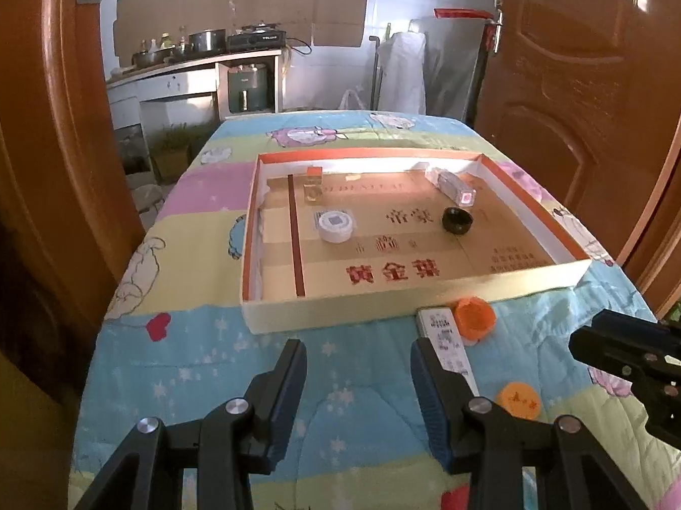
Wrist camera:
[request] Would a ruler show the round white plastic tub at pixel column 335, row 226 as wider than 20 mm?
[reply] Yes
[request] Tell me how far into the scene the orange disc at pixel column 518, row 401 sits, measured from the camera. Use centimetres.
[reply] 16 cm
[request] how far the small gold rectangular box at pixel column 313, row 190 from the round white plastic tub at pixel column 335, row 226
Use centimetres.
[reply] 6 cm
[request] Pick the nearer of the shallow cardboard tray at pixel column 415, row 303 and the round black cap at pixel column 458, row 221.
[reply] The shallow cardboard tray
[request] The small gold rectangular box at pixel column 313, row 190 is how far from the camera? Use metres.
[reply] 0.30 m
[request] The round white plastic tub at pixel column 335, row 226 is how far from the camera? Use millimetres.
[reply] 258 mm
